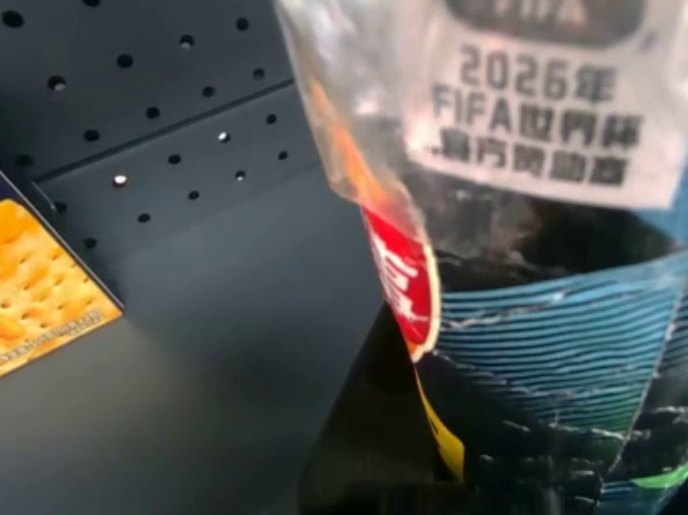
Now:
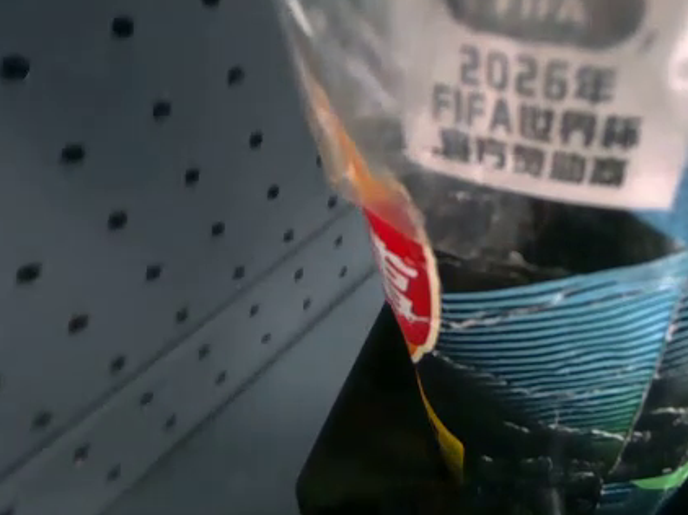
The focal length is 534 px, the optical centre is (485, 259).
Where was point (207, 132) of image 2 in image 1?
out of view
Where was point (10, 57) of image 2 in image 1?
out of view
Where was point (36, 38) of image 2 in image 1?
out of view
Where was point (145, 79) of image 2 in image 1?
out of view
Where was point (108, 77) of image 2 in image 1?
out of view
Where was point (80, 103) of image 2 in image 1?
out of view
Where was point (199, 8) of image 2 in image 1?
out of view
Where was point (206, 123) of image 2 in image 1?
out of view
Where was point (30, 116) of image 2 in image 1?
out of view
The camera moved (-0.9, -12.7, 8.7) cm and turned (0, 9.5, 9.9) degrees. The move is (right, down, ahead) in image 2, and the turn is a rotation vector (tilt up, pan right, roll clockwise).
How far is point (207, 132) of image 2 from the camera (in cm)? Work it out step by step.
Match in image 1: out of view, so can't triangulate
Depth by eye: about 15.3 cm
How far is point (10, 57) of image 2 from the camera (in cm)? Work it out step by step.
Match in image 1: out of view, so can't triangulate
Depth by eye: about 10.6 cm
